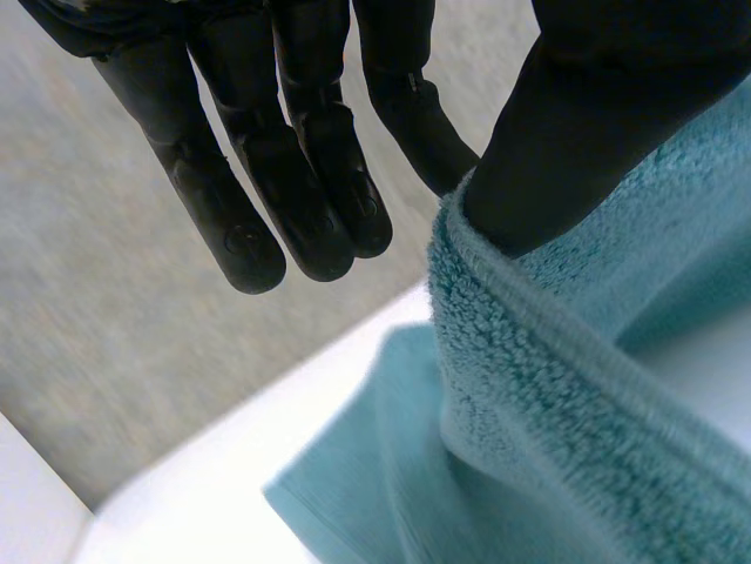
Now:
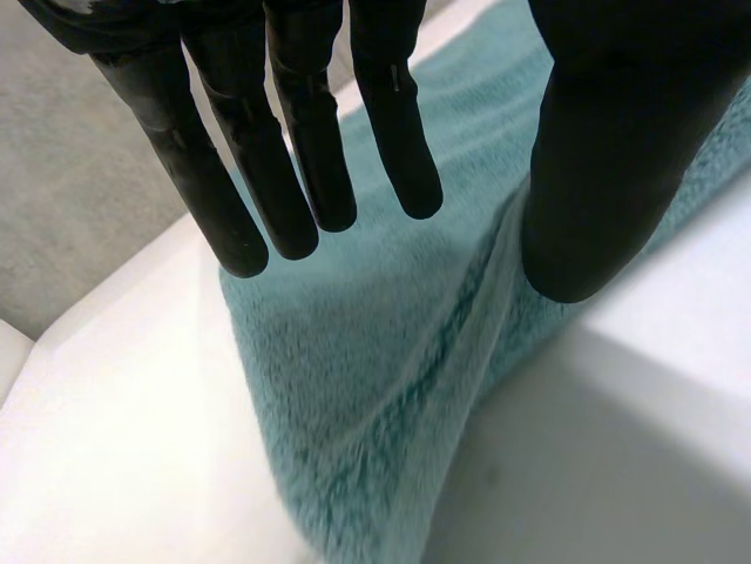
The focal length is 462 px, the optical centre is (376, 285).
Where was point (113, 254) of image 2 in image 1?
[184, 426]
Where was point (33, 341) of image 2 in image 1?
[90, 512]
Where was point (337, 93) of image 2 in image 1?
[413, 288]
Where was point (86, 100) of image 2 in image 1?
[193, 287]
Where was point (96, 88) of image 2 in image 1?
[204, 278]
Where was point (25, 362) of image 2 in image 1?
[79, 544]
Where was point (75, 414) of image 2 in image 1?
out of view
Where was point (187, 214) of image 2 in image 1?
[260, 392]
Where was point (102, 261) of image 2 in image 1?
[173, 432]
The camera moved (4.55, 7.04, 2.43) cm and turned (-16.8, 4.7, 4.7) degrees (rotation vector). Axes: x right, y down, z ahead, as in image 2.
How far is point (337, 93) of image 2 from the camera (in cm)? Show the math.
In image 1: (413, 288)
Lens distortion: small
Without the rotation = (413, 288) rotated by (16.8, -4.7, -4.7) degrees = (370, 147)
Parallax in y = 147 - 93 = 54 px
Pixels from centre = 147 - 285 = -138 px
Depth = (focal length * move down - pixels from centre * move ahead) / parallax = (462 * 7.04 - (-138) * 2.43) / 54 = (3252.48 - (-335.34)) / 54 = 3587.82 / 54 = 66.4 cm
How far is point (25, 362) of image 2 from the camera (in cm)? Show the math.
In image 1: (79, 544)
Lens distortion: small
Without the rotation = (79, 544) rotated by (16.8, -4.7, -4.7) degrees = (78, 418)
Parallax in y = 418 - 362 = 56 px
Pixels from centre = 418 - 285 = 133 px
Depth = (focal length * move down - pixels from centre * move ahead) / parallax = (462 * 7.04 - 133 * 2.43) / 56 = (3252.48 - 323.19) / 56 = 2929.29 / 56 = 52.3 cm
